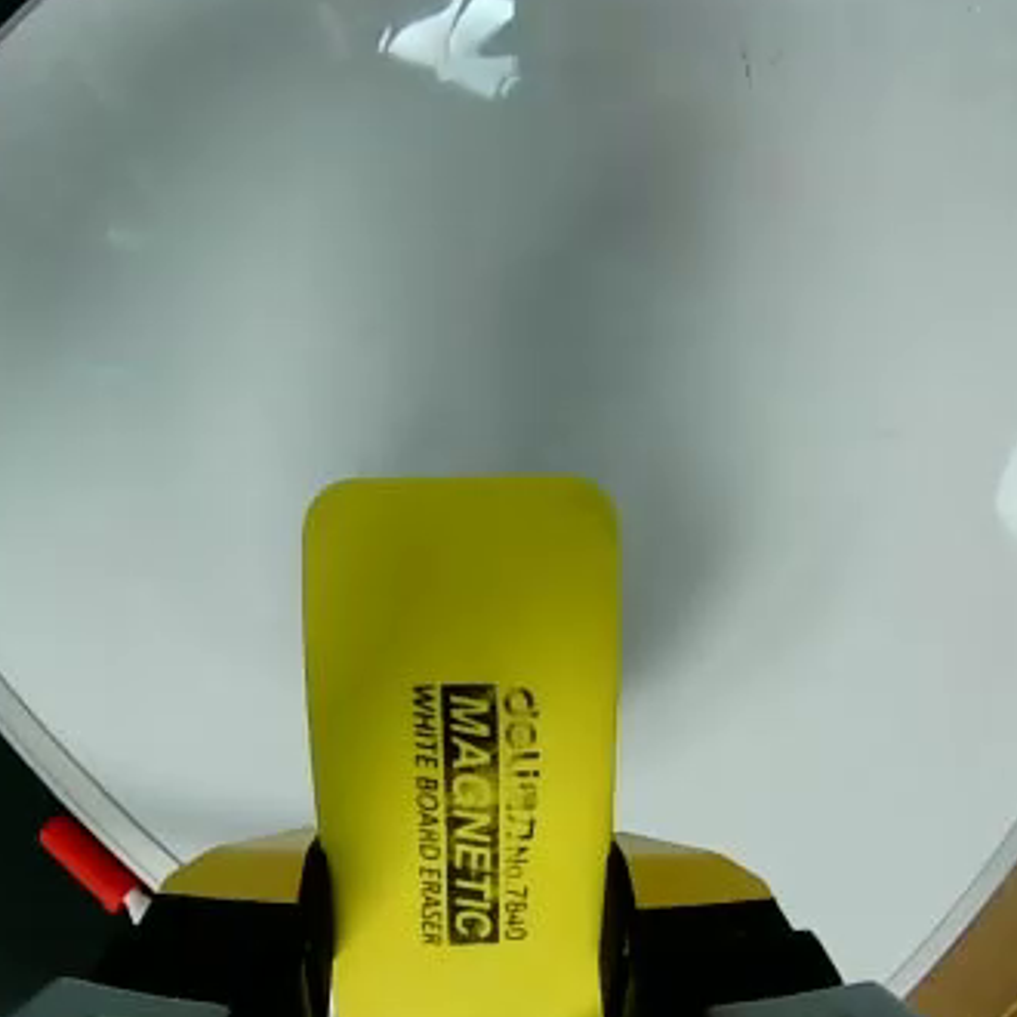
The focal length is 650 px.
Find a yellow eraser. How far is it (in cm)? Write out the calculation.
Pixel: (460, 593)
Edge pixels: (315, 775), (611, 775)
Span in pixels = 611 − 315 = 296 px
Real span ≈ 4.3 cm
Depth = focal length × real span / span in pixels = 650 × 4.3 / 296 = 9.4 cm
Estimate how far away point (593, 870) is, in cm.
8.9
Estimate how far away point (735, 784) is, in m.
0.17
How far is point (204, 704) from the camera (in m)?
0.17
